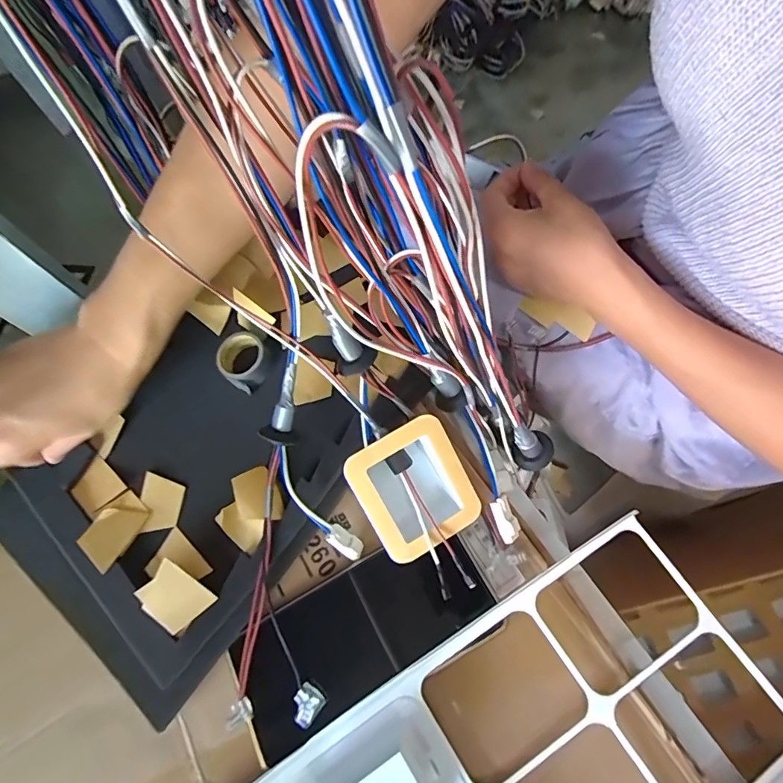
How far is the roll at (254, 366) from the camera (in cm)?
35.2
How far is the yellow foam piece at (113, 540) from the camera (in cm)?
31.7
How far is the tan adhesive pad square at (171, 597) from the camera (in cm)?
28.9
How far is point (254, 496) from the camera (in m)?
0.30
